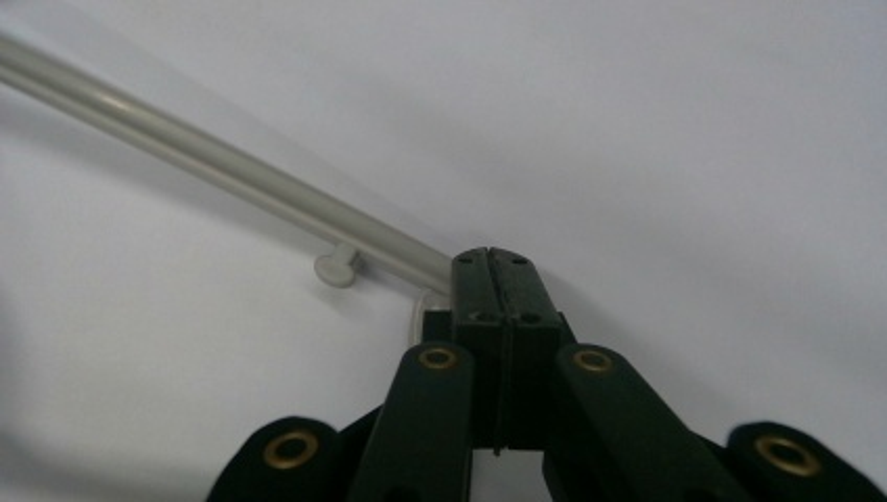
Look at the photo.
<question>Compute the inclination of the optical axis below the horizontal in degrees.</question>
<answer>69°.</answer>
